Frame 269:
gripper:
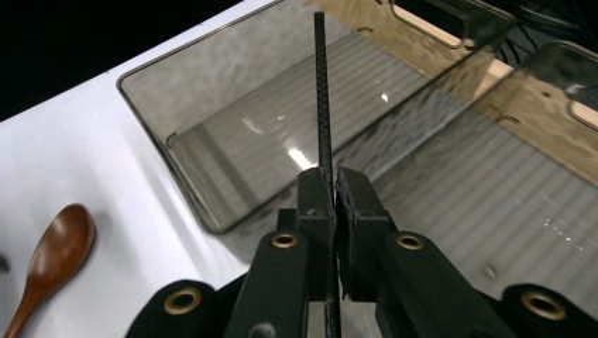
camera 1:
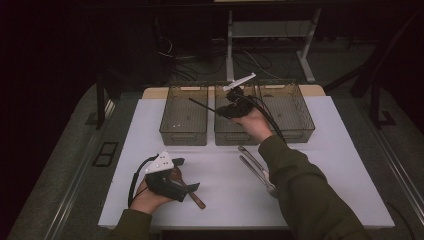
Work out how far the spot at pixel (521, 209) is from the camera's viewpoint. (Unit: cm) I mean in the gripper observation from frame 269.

22.3

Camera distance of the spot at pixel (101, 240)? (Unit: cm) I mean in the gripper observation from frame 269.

24.7

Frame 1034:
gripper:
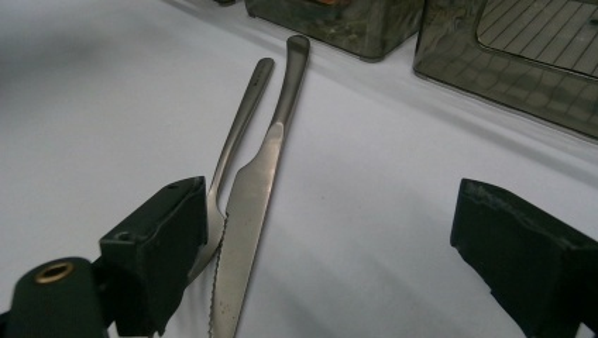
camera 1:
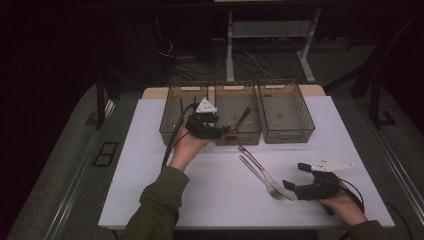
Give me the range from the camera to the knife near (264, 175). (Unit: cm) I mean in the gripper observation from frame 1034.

16.1

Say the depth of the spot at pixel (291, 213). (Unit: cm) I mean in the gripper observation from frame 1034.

14.4

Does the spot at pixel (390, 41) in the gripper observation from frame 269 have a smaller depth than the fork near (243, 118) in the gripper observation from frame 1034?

No

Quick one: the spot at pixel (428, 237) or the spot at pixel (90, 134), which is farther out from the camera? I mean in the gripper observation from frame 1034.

spot at pixel (90, 134)

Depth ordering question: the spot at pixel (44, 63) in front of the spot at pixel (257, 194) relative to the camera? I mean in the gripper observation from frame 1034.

No

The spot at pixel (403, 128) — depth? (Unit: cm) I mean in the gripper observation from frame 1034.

17.2

